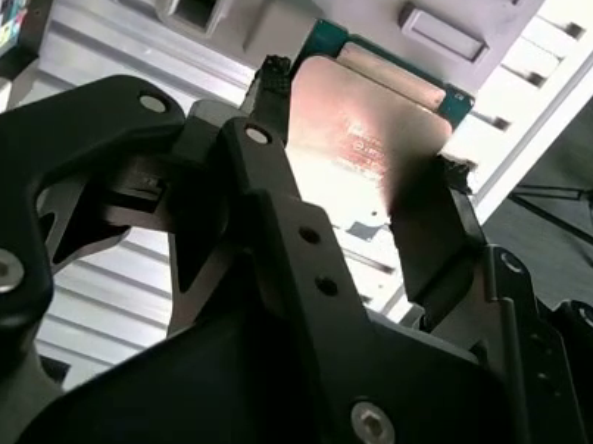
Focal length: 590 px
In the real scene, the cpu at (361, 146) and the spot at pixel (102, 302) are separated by 45.3 cm, point to point.
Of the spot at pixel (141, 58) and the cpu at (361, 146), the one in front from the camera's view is the cpu at (361, 146).
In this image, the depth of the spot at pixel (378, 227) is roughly 17.1 cm.
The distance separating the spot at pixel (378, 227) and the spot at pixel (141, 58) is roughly 28.5 cm.
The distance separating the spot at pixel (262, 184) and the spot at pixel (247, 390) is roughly 3.6 cm.
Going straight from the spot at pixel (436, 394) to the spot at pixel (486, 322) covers 2.4 cm.
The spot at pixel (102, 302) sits 54.5 cm from the camera.
